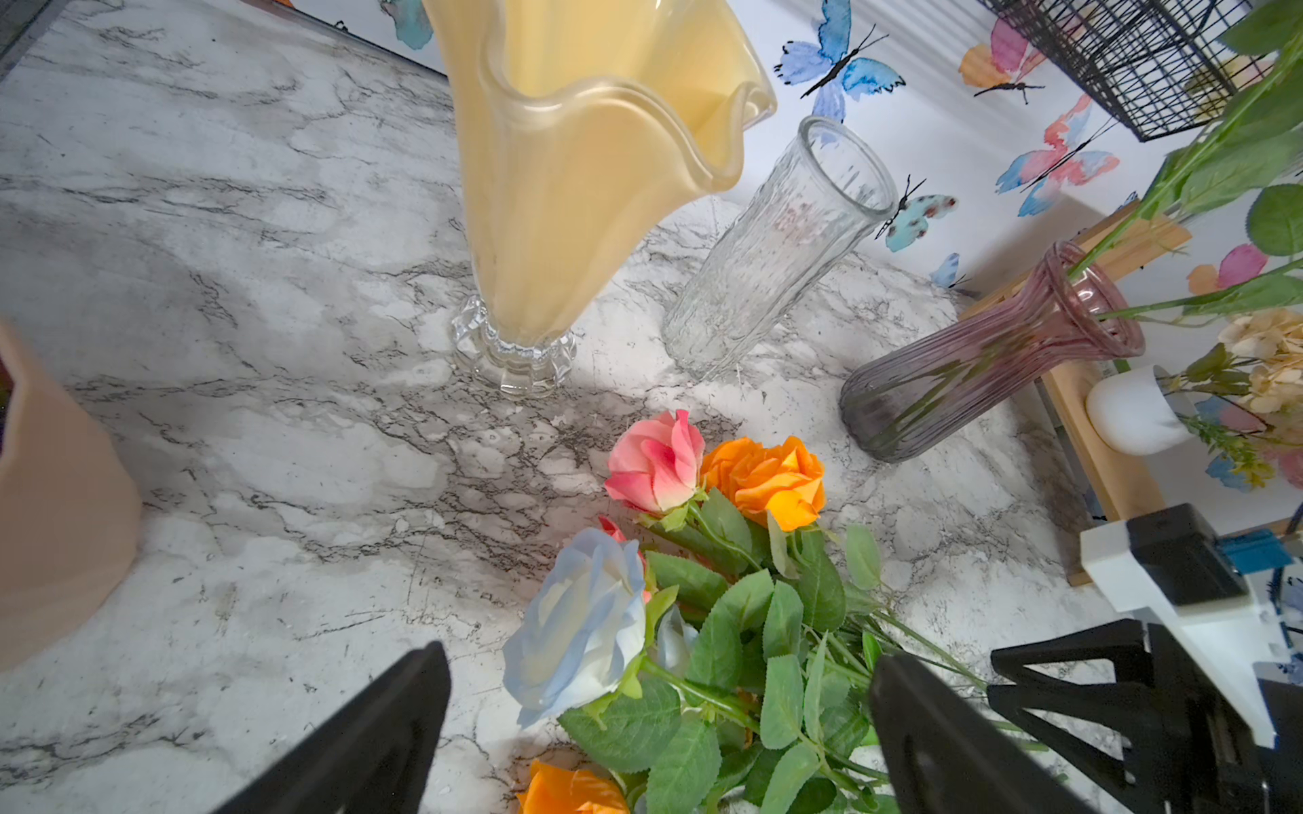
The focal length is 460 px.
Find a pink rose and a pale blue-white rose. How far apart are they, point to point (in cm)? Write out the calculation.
Pink rose: pixel (658, 462), depth ≈ 25.8 cm
Pale blue-white rose: pixel (579, 619), depth ≈ 18.7 cm
Offset in the image plane ≈ 6.3 cm
Depth offset = 25.8 - 18.7 = 7.1 cm
Total distance = sqrt(offset in the image plane^2 + depth offset^2) = sqrt(6.3^2 + 7.1^2) = 9.5 cm
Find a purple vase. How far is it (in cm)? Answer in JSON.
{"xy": [987, 353], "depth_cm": 36.5}
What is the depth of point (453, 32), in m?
0.152
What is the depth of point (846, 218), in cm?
27.1
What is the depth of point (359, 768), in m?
0.073
